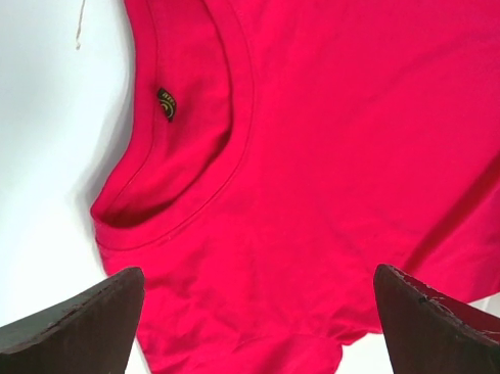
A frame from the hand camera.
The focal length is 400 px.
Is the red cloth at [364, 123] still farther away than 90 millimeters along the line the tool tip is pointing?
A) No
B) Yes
B
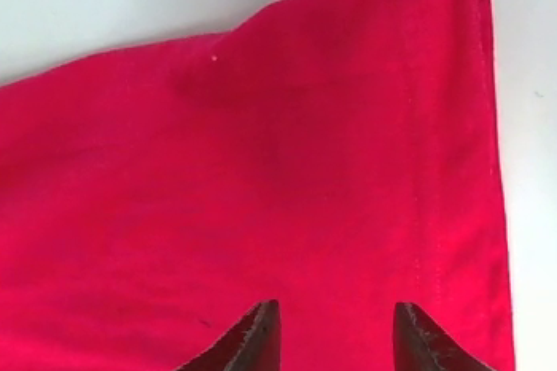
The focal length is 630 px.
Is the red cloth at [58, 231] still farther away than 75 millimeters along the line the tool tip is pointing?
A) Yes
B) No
B
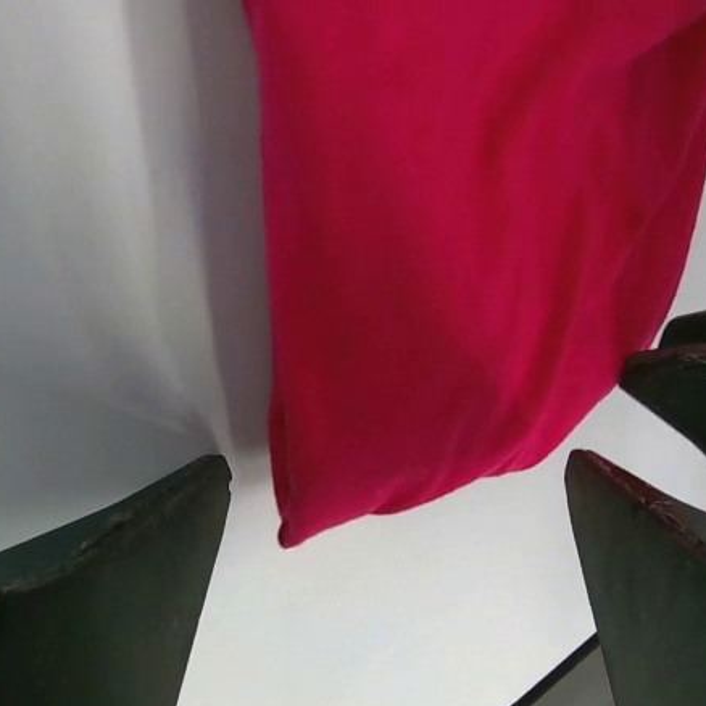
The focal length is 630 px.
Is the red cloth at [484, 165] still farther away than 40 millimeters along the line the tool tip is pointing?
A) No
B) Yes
B
